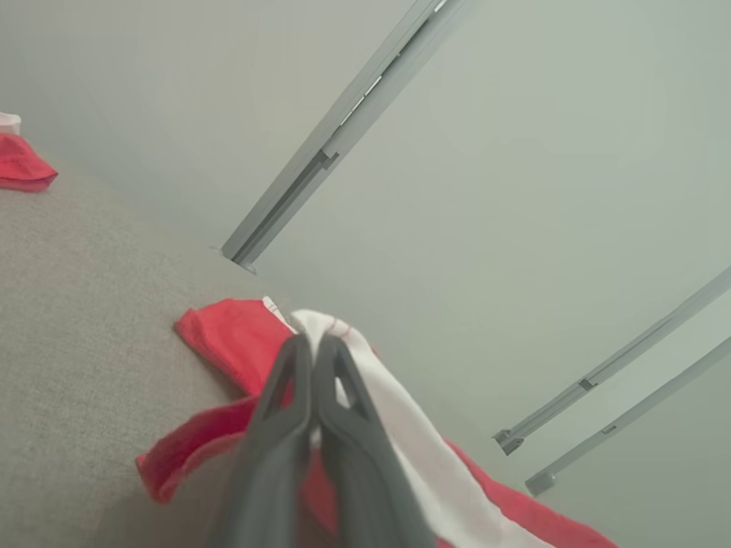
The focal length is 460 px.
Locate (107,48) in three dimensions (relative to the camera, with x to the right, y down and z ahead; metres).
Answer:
(-0.348, -0.306, 0.593)

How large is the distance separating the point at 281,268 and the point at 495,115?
1.506ft

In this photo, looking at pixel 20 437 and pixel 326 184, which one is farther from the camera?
pixel 326 184

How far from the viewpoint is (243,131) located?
70.8cm

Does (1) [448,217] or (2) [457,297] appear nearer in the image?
(1) [448,217]

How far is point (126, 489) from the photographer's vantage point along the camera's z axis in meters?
0.202

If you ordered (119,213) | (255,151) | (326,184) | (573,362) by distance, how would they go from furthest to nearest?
(573,362), (326,184), (255,151), (119,213)

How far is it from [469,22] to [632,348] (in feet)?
3.032

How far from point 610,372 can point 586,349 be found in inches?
3.96

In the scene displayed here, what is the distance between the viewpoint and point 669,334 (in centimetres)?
121.8

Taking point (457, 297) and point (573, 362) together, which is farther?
point (573, 362)

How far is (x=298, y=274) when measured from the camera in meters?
0.885

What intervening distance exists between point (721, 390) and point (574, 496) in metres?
0.400

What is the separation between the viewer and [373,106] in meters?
0.751

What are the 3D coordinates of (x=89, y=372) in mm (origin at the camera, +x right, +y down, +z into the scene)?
(-146, 52, 231)

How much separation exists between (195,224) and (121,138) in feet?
0.575

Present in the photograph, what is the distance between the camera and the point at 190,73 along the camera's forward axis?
64.2 centimetres

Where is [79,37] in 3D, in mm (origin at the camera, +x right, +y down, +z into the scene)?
(-378, -314, 576)

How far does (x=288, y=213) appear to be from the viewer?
80.5cm

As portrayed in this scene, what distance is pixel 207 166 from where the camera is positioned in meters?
0.718

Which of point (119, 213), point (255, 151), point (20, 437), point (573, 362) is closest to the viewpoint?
point (20, 437)

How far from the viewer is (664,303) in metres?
1.194

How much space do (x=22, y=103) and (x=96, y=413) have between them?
59.3 cm
